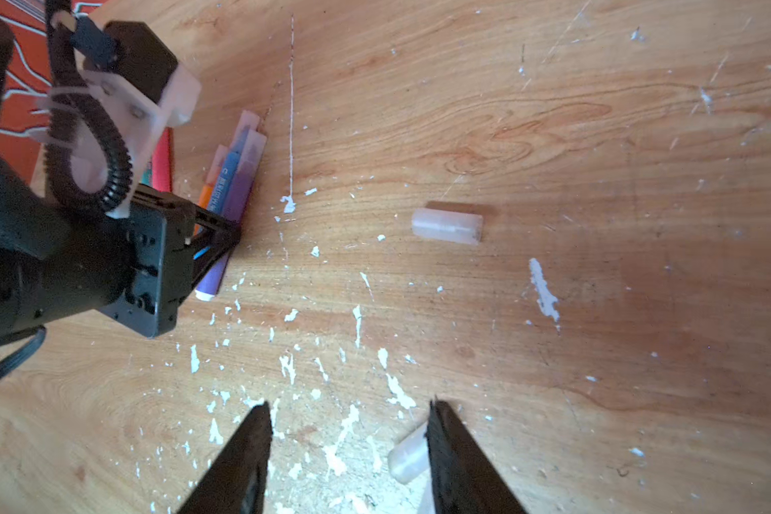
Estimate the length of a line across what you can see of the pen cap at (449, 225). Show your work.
Actual span: about 3.7 cm
Edge pixels: (412, 221), (481, 230)
Apparent span = sqrt((481 - 412)^2 + (230 - 221)^2) = 70 px
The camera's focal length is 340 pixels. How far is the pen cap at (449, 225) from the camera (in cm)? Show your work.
Distance from the camera = focal length * actual span / apparent span = 340 * 3.7 / 70 = 18.0 cm
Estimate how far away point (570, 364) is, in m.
0.153
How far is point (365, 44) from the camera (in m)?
0.258
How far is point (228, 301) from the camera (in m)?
0.270
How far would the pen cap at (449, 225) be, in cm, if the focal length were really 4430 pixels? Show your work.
Distance from the camera = focal length * actual span / apparent span = 4430 * 3.7 / 70 = 234.2 cm
